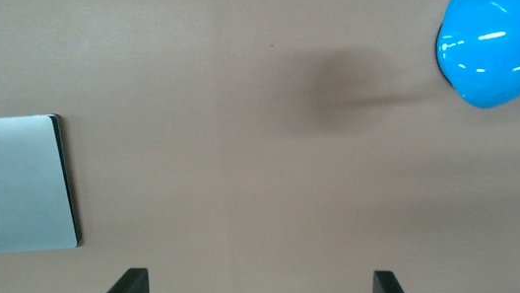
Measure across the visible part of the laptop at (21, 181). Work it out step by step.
True span ~ 21.1 cm
Edges: (18, 116), (26, 249)
Span in pixels = sqrt((26 - 18)**2 + (249 - 116)**2) = 133 px
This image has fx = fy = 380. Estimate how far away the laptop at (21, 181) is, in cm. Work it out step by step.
Distance = focal length * true span / span in pixels = 380 * 21.1 / 133 = 60.3 cm
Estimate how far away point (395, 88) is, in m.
0.567
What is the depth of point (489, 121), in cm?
57.6
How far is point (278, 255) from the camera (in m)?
0.609
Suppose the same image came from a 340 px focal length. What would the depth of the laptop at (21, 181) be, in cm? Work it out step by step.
Distance = focal length * true span / span in pixels = 340 * 21.1 / 133 = 53.9 cm
